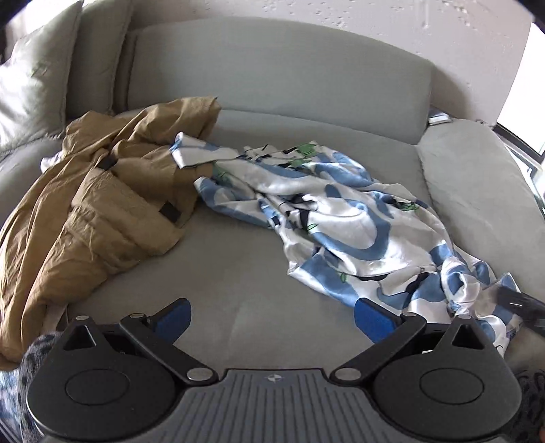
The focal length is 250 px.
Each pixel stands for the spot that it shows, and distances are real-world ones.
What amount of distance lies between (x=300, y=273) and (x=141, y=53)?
0.794 m

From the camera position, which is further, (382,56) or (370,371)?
(382,56)

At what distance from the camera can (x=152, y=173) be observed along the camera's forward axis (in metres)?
0.287

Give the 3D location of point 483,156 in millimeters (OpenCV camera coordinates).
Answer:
(479, -191, 415)

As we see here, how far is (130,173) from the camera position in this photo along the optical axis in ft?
0.906

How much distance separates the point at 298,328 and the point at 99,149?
1.260 ft

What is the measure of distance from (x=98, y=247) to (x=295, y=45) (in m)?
0.617

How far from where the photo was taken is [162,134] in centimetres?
33.1

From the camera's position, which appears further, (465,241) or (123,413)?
(465,241)

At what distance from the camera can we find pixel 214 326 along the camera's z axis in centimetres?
22.0

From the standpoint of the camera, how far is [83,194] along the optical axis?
233 millimetres

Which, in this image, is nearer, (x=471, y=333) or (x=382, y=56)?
(x=471, y=333)

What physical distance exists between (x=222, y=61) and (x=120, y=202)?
0.517 metres

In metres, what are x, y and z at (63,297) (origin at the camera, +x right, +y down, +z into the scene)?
(-0.216, 0.059, 0.185)

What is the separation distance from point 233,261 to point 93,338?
0.690ft

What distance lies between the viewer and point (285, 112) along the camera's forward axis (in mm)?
584

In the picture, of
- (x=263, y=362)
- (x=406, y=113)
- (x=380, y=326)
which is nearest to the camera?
(x=380, y=326)

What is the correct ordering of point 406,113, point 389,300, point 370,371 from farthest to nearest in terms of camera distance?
point 406,113 > point 389,300 > point 370,371

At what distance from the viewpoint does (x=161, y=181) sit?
0.957 feet

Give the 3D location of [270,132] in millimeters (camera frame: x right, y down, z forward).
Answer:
(-11, -222, 491)

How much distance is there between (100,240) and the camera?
211mm

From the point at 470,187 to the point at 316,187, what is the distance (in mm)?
343

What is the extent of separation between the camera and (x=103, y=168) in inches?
10.28
